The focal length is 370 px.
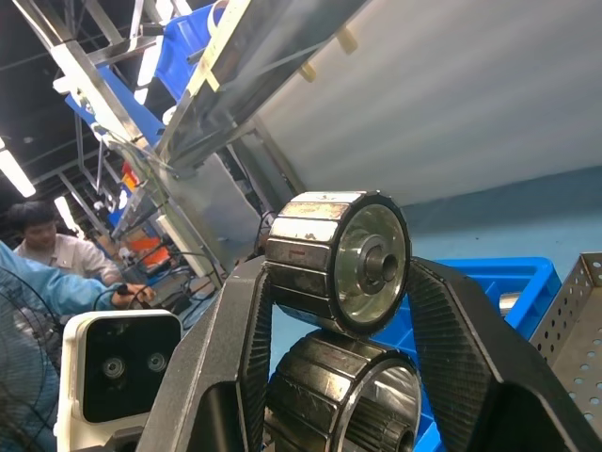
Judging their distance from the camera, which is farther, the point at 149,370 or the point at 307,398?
the point at 149,370

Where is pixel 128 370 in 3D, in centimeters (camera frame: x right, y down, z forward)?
(-7.5, 6.2, 16.3)

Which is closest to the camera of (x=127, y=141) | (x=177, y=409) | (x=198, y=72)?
(x=177, y=409)

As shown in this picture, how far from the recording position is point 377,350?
87mm

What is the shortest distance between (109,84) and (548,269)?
3.448 feet

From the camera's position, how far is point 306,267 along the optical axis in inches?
3.38

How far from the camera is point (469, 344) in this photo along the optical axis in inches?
2.52

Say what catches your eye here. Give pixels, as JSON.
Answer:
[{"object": "person", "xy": [38, 236]}]

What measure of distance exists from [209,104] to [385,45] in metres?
0.351

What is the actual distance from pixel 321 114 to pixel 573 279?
0.714 meters

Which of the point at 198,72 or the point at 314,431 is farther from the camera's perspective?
the point at 198,72

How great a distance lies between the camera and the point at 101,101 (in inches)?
36.90

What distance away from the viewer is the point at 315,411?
81mm

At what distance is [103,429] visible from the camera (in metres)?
0.162

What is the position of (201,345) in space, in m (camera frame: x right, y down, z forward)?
(-0.017, 0.021, 0.067)

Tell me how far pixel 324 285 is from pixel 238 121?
36.45 inches

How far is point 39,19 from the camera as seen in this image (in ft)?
3.010

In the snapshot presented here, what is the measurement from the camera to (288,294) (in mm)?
92
